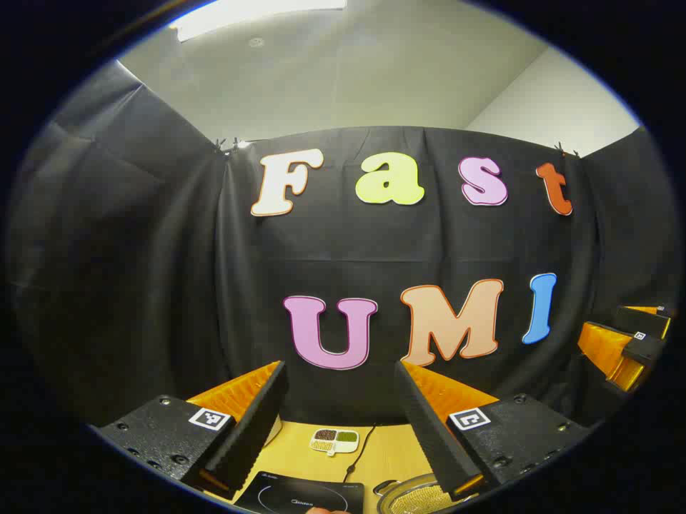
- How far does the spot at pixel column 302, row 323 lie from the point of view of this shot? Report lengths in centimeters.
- 64.9 cm
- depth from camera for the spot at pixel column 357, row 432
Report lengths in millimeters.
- 593 mm
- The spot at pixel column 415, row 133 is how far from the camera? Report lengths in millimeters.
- 756 mm
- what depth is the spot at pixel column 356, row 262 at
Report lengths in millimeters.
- 656 mm
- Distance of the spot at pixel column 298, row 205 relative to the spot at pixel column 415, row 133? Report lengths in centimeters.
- 57.2 cm
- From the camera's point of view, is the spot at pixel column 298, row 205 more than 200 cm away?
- no
